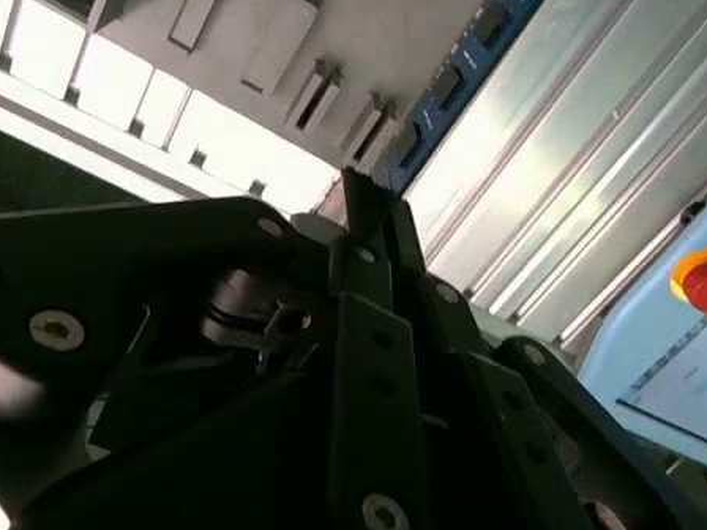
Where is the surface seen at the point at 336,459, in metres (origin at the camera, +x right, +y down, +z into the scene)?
(-0.002, 0.022, 0.071)

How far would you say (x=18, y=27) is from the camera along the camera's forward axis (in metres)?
0.33

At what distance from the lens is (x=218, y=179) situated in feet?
1.24

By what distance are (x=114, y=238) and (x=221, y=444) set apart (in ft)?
0.12

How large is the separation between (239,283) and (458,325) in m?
0.04

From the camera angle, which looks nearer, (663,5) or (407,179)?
(407,179)

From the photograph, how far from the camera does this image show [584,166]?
1.228 feet

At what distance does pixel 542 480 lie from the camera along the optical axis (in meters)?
0.08

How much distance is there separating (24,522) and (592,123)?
1.188 ft

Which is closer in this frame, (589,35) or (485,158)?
(589,35)

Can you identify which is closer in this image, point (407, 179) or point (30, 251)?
point (30, 251)

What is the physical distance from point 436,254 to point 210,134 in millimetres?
160

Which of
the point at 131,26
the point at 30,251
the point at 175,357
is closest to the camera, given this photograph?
the point at 30,251

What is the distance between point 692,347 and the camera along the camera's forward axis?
40.5 centimetres

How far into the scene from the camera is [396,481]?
0.07 m

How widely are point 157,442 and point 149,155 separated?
0.33 metres

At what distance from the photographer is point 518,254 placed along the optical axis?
40.7 cm

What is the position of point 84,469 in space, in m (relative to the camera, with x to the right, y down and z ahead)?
(-0.028, 0.022, 0.065)

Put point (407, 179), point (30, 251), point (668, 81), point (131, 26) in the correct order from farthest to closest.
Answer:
point (668, 81) > point (131, 26) > point (407, 179) > point (30, 251)

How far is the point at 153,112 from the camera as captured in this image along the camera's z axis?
0.35 m

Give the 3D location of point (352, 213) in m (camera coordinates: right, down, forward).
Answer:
(0.000, -0.012, 0.144)

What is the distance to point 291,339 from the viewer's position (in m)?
0.11

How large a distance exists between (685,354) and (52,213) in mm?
413
